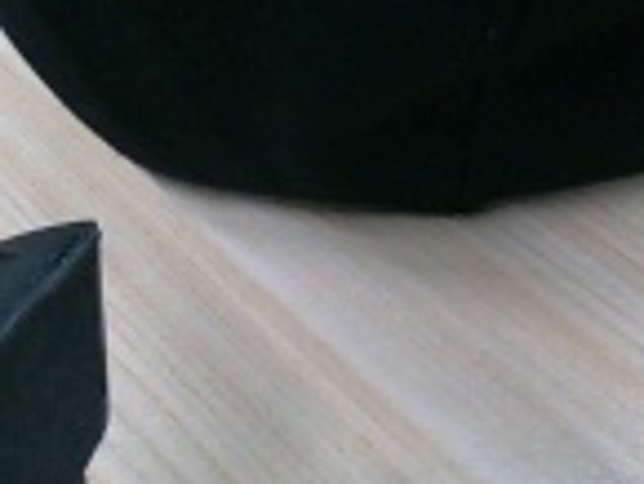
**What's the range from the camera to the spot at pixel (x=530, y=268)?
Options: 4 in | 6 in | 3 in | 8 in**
6 in

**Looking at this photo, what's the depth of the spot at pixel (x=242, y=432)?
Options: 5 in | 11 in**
5 in

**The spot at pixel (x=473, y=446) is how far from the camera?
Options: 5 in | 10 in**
5 in

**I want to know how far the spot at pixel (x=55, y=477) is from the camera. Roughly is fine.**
3 in

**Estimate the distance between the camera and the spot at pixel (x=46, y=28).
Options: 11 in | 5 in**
5 in

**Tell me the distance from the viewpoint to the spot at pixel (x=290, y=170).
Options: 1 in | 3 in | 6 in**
6 in

